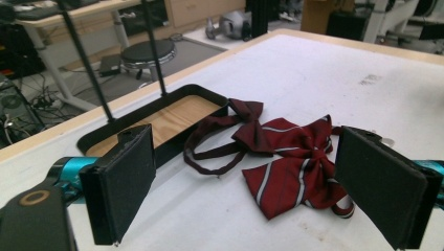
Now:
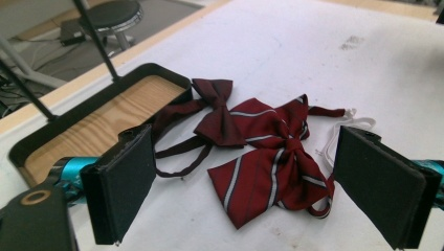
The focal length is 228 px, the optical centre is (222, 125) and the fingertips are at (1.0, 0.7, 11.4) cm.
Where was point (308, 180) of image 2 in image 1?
[332, 181]
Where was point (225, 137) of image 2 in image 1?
[258, 145]
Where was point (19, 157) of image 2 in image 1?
[84, 147]
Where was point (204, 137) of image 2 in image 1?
[241, 143]
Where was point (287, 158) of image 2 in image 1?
[313, 165]
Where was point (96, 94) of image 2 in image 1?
[146, 105]
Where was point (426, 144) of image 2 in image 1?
out of view
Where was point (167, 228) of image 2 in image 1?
[204, 215]
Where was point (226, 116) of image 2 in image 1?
[259, 129]
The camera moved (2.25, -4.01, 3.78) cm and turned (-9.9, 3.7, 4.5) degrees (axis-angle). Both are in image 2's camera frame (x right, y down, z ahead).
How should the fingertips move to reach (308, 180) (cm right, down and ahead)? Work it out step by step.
In image 1: (332, 181)
Lens distortion: small
With the camera's turn undone = (332, 181) rotated by (9.9, -3.7, -4.5) degrees = (314, 132)
Parallax in y = 132 - 180 = -48 px
Pixels from centre = 132 - 125 = 7 px
Depth = (focal length * move down - pixels from centre * move ahead) / parallax = (228 * (-4.01) - 7 * 3.78) / (-48) = (-914.28 - 26.46) / (-48) = -940.74 / (-48) = 19.6 cm
Right of the camera = (x - centre x) * depth / focal length = (308 - 222) * 19.6 / 228 = 7.4 cm
Down from the camera = (y - centre y) * depth / focal length = (180 - 125) * 19.6 / 228 = 4.7 cm
Offset = (right, down, depth) - fingertips = (7.4, 4.7, 19.6) - (1.0, 0.7, 11.4) = (6.4, 4.0, 8.2) cm
Between the fingers? no
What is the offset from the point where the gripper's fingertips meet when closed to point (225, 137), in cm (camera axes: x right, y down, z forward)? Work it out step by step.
In image 1: (258, 145)
Lens distortion: small
With the camera's turn undone = (258, 145) rotated by (9.9, -3.7, -4.5) degrees = (243, 103)
Parallax in y = 103 - 137 = -34 px
Pixels from centre = 103 - 125 = -22 px
Depth = (focal length * move down - pixels from centre * move ahead) / parallax = (228 * (-4.01) - (-22) * 3.78) / (-34) = (-914.28 - (-83.16)) / (-34) = -831.12 / (-34) = 24.4 cm
Right of the camera = (x - centre x) * depth / focal length = (225 - 222) * 24.4 / 228 = 0.3 cm
Down from the camera = (y - centre y) * depth / focal length = (137 - 125) * 24.4 / 228 = 1.3 cm
Offset = (right, down, depth) - fingertips = (0.3, 1.3, 24.4) - (1.0, 0.7, 11.4) = (-0.7, 0.6, 13.0) cm
Between the fingers? no
